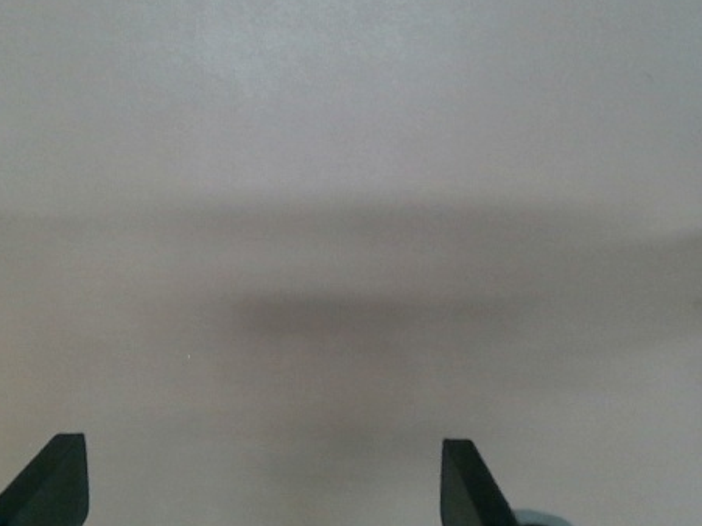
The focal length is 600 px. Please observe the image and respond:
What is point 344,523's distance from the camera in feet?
1.980

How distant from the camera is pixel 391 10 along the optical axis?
1.565 ft

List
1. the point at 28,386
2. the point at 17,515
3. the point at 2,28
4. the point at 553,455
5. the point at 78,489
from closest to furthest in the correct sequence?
the point at 17,515 < the point at 78,489 < the point at 2,28 < the point at 28,386 < the point at 553,455

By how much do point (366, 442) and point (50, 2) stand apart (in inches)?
18.71

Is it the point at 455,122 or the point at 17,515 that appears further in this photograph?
the point at 455,122

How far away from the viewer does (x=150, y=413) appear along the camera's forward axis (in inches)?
22.06

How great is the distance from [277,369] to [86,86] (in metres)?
0.298

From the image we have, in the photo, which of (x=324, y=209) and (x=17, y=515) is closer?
(x=17, y=515)

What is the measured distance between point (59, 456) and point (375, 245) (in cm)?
40.9

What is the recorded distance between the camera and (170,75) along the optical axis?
0.481m

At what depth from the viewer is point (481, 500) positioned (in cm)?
12.4

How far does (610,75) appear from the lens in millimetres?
501

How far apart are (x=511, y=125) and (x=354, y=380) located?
265 mm

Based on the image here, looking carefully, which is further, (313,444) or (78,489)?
(313,444)

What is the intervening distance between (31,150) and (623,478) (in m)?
0.623

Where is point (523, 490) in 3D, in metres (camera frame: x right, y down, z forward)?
(0.166, 0.220, 0.604)

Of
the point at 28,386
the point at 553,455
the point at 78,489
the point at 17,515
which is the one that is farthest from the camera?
the point at 553,455

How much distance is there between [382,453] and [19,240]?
1.265 feet

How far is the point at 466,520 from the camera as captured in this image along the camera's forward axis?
0.132 metres

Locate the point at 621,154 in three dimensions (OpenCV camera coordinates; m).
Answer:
(0.228, -0.092, 0.520)

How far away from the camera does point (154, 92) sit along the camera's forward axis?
1.587ft

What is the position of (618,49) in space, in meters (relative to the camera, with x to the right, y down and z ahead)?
(0.218, -0.175, 0.496)

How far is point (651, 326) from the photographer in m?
0.564
